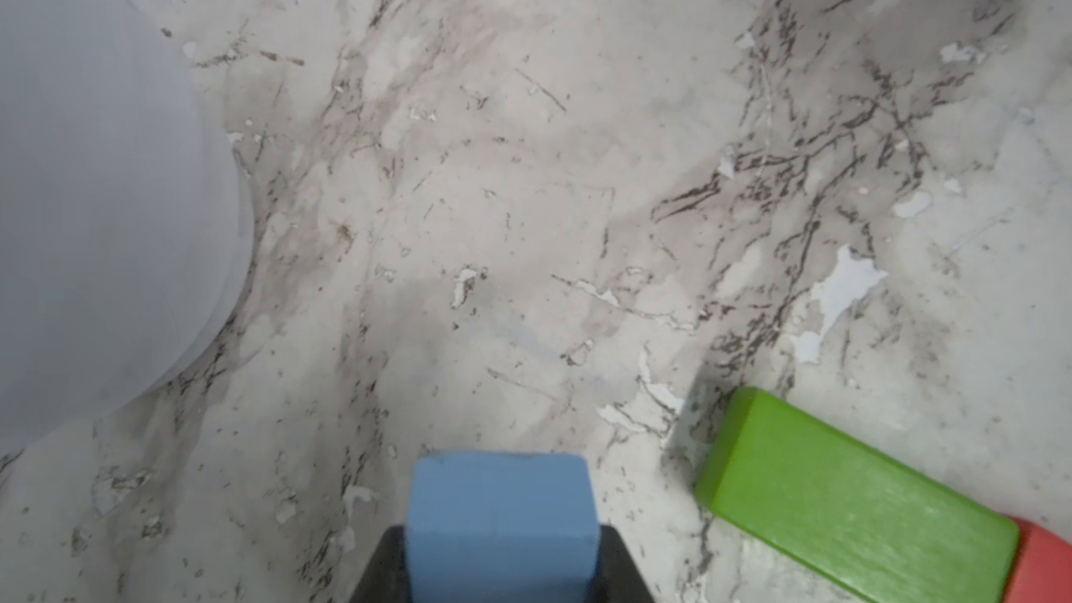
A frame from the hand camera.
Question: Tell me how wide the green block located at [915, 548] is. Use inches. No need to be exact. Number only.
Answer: 1

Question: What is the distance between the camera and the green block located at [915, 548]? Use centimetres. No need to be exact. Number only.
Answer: 12

